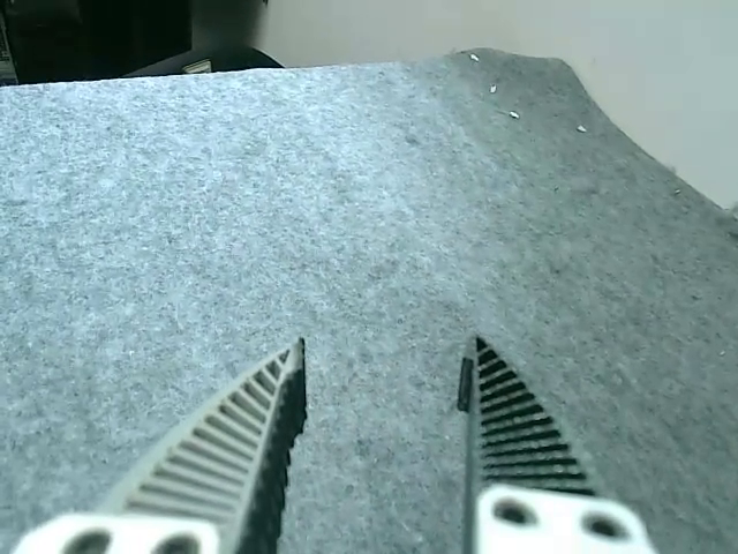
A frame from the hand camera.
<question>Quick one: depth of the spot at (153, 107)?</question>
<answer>The depth is 0.320 m.</answer>
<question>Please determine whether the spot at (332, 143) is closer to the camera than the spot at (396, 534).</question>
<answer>No</answer>
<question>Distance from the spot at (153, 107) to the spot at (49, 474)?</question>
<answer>Roughly 0.221 m.</answer>
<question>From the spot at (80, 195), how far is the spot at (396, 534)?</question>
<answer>Somewhere around 0.223 m.</answer>
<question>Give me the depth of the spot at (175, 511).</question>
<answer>Roughly 0.078 m.</answer>
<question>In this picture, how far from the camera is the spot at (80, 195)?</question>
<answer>It's roughly 0.269 m from the lens.</answer>
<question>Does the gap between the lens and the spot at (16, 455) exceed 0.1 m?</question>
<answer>Yes</answer>
